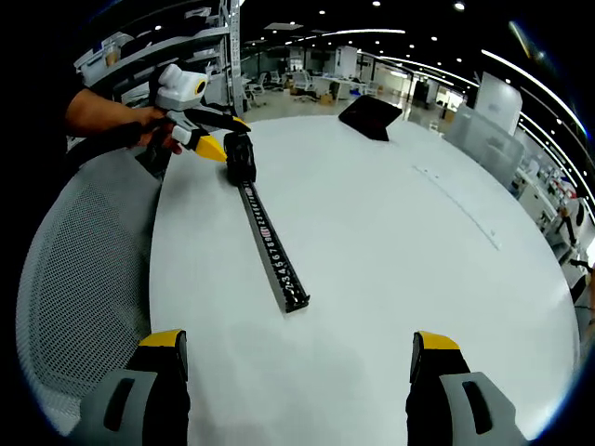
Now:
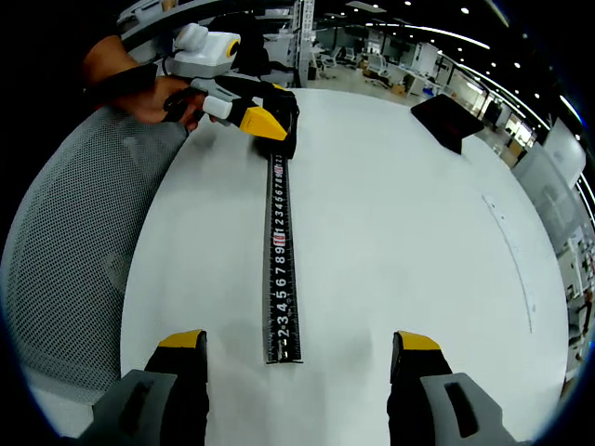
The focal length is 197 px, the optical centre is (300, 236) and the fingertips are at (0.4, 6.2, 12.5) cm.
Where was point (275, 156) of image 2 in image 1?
[243, 182]
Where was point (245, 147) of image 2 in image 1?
[217, 180]
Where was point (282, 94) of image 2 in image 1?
[236, 133]
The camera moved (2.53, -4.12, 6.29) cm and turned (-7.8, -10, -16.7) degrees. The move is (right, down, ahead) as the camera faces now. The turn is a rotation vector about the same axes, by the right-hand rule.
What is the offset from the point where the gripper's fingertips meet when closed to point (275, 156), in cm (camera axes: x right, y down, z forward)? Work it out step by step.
In image 1: (243, 182)
Lens distortion: small
Corrected for the turn = (243, 182) rotated by (7.8, 10, 16.7) degrees = (298, 144)
Disparity in x = 298 - 275 = 23 px
Pixels from centre = 298 - 300 = -2 px
Depth = (focal length · move right - pixels from centre · move ahead) / disparity = (197 · 2.53 - (-2) · 6.29) / 23 = (498.41 - (-12.58)) / 23 = 510.99 / 23 = 22.2 cm
Right of the camera ≈ -2.9 cm
Down from the camera ≈ -9.7 cm
Offset = (right, down, depth) - fingertips = (-2.9, -9.7, 22.2) - (0.4, 6.2, 12.5) = (-3.3, -15.9, 9.7) cm
Between the fingers? no
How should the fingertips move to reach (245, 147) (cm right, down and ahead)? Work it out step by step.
In image 1: (217, 180)
Lens distortion: too large to triangulate
Depth by eye ≈ 26.4 cm
Right of the camera ≈ -8.1 cm
Down from the camera ≈ -13.4 cm
Offset = (right, down, depth) - fingertips = (-8.1, -13.4, 26.4) - (0.4, 6.2, 12.5) = (-8.5, -19.6, 13.9) cm
Between the fingers? no
